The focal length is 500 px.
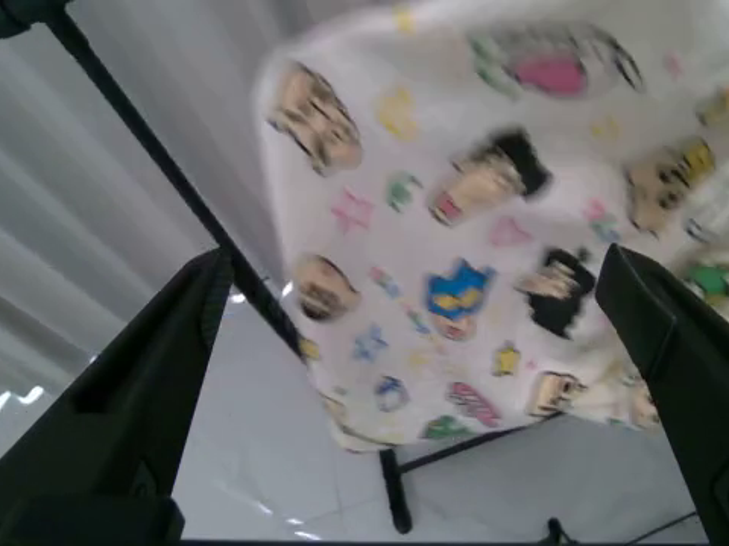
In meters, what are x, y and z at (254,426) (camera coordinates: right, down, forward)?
(-0.319, 0.446, 1.416)

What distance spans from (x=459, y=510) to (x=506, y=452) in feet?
0.558

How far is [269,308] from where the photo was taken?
2.532 ft

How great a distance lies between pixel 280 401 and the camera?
4.743 feet

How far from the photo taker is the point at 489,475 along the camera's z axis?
1120 millimetres

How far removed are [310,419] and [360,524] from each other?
1.056 ft

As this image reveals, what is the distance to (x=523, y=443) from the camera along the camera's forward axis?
113.5 centimetres

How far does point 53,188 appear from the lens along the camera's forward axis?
1295 millimetres

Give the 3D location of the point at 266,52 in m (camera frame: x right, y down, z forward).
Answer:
(-0.230, -0.517, 1.149)

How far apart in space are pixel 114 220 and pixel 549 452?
130.5 cm

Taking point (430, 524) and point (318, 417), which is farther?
point (318, 417)

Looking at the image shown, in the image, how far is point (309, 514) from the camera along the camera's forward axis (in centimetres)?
121.0

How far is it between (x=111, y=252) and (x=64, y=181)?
10.41 inches

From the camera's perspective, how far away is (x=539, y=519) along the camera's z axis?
103.2 cm

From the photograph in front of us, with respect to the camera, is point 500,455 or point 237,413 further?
point 237,413

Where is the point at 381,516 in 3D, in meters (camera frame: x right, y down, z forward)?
(0.041, 0.578, 1.149)

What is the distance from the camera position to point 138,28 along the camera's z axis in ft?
3.497

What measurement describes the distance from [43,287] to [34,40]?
77.9 cm

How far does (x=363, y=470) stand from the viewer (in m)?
1.236

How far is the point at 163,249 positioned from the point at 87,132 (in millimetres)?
419
